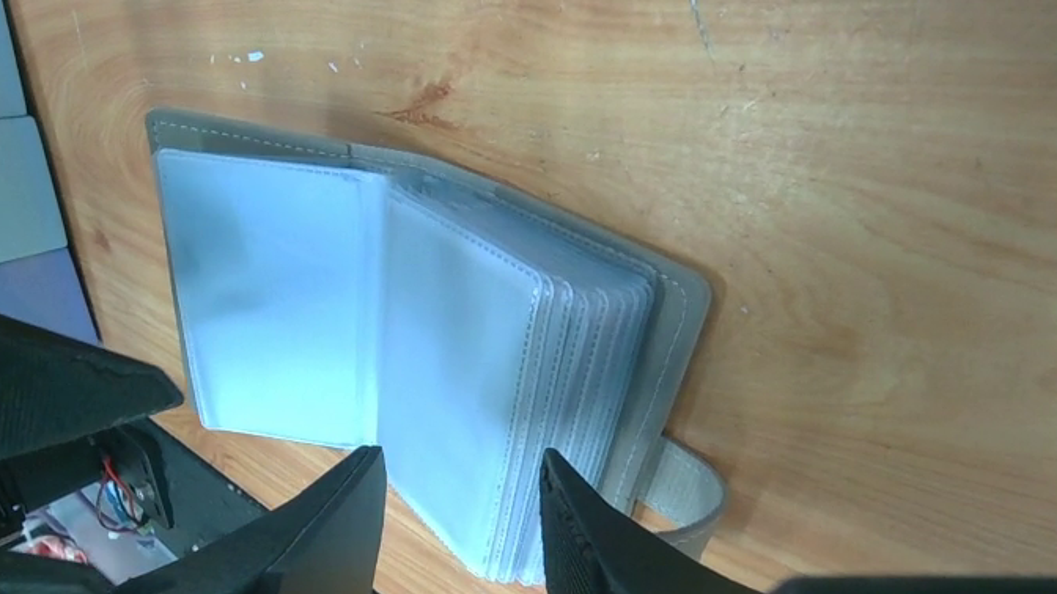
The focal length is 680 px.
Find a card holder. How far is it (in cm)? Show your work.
Pixel: (422, 318)
Opposite edges: (167, 238), (719, 479)
Size in the image = sqrt((719 - 167)^2 + (479 - 238)^2) = 602 px
Real size ≈ 15.1 cm
Depth = focal length * real size / size in the image = 680 * 15.1 / 602 = 17.1 cm
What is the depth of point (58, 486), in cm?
45.0
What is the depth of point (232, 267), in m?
0.18
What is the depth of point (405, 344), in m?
0.18
